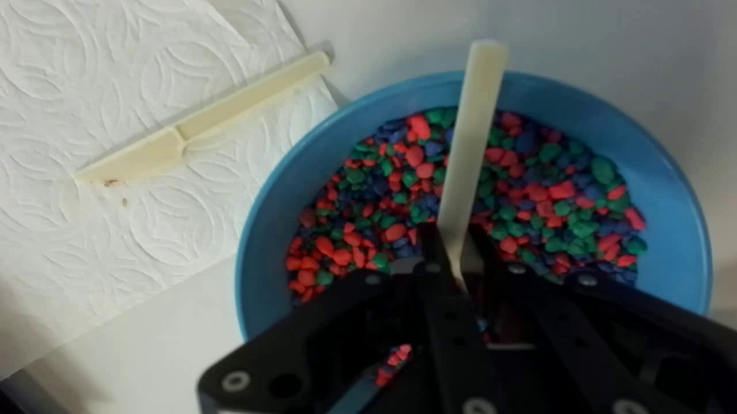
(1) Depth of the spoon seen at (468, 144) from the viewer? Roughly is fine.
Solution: Close to 14 cm.
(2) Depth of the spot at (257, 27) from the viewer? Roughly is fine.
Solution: Close to 19 cm.
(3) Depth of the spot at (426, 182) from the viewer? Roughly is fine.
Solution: Close to 17 cm.
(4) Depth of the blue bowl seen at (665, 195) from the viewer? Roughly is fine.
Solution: Close to 15 cm.
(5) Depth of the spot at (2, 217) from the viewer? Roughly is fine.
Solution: Close to 23 cm.
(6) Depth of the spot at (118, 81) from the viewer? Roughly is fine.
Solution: Close to 20 cm.
